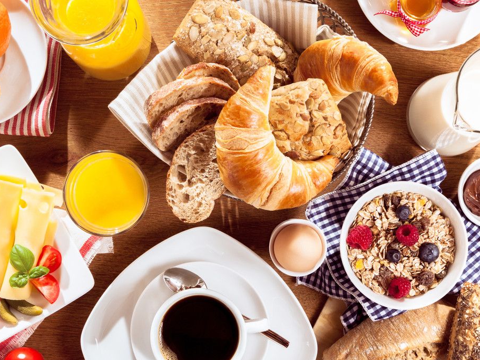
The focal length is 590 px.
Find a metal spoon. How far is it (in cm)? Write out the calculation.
Position in the image: (195, 281)
Edges: (166, 270), (289, 346)
Size in pixels = √((289 − 166)² + (346 − 270)²) = 145 px
Actual size ≈ 15.7 cm
Distance = focal length × actual size ÷ size in pixels = 590 × 15.7 ÷ 145 = 63.9 cm
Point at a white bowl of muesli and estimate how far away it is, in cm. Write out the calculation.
Position in the image: (403, 244)
Edges: (362, 195), (444, 294)
Size in pixels = √((444 − 362)² + (294 − 195)²) = 129 px
Actual size ≈ 13.8 cm
Distance = focal length × actual size ÷ size in pixels = 590 × 13.8 ÷ 129 = 63.1 cm
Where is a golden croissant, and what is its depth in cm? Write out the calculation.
Position in the image: (263, 152)
Edges: (232, 97), (294, 205)
Size in pixels = √((294 − 232)² + (205 − 97)²) = 125 px
Actual size ≈ 11.6 cm
Distance = focal length × actual size ÷ size in pixels = 590 × 11.6 ÷ 125 = 54.8 cm
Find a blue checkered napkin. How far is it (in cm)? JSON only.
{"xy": [340, 208], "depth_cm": 67.0}
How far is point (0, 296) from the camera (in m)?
0.62
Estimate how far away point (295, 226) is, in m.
0.64
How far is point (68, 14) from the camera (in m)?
0.58
